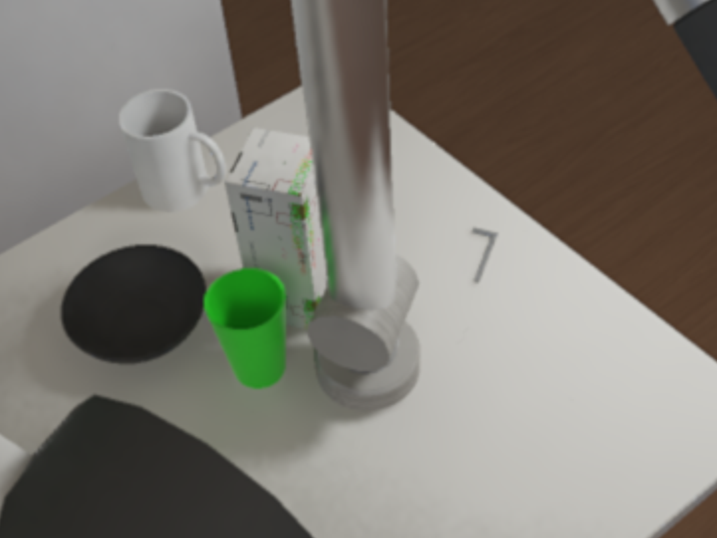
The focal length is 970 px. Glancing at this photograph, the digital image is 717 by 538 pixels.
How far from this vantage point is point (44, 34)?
1.31 m

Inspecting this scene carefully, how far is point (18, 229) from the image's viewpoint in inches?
58.13

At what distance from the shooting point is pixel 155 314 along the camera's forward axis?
100.9cm

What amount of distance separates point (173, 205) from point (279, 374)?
0.27 meters

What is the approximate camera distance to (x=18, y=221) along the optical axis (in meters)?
1.47

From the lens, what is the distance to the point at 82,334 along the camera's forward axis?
0.98 m

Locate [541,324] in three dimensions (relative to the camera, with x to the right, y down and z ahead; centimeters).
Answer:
(18.2, 5.6, 98.5)

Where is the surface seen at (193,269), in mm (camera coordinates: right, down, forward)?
(-172, 0, 1002)

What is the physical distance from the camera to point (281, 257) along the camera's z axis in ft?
2.99

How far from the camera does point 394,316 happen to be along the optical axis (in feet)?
2.80

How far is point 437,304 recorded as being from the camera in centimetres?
100.6

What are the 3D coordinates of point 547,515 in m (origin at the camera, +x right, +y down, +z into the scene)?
(0.165, 0.216, 0.854)

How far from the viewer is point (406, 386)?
918 millimetres
